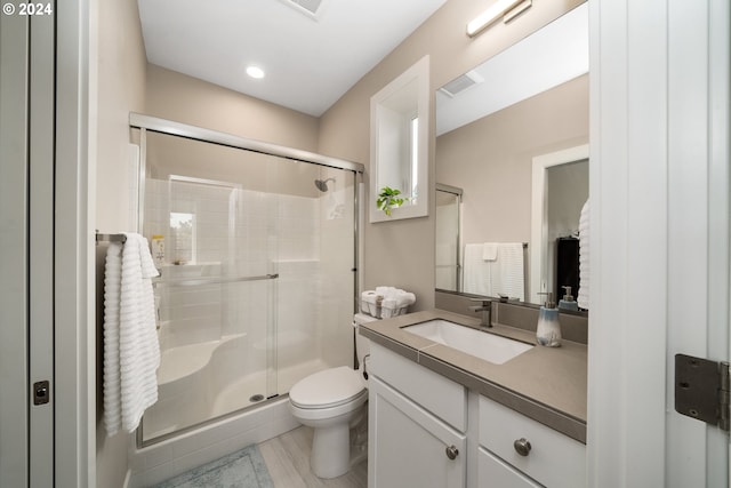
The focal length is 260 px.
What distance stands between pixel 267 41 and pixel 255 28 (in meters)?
0.11

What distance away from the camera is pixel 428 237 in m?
1.53

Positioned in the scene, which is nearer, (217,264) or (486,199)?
(486,199)

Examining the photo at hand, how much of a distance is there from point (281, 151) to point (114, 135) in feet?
3.05

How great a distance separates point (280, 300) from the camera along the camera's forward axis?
202 cm

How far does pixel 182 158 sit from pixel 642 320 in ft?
7.09

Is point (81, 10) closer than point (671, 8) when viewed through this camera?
No

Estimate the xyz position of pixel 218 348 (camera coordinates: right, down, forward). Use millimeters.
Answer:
(-1045, 740, 1843)

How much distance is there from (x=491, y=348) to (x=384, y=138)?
1.47m

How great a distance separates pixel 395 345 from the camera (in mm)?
975

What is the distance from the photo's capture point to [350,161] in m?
2.04

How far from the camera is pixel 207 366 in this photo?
5.75 ft

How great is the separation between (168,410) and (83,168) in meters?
1.50

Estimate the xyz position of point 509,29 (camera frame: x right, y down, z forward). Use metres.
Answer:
(0.65, -0.96, 1.16)

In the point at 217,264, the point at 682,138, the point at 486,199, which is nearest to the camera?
the point at 682,138

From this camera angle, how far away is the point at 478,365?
2.52ft

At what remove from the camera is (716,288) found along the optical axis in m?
0.34

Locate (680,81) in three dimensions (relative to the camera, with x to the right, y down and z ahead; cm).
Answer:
(44, -23, 36)

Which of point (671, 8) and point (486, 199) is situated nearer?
point (671, 8)

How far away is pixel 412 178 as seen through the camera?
5.50ft

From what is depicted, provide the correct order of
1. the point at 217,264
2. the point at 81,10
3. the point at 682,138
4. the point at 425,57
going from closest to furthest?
1. the point at 682,138
2. the point at 81,10
3. the point at 425,57
4. the point at 217,264

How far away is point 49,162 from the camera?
63 cm

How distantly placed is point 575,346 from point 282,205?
6.22ft
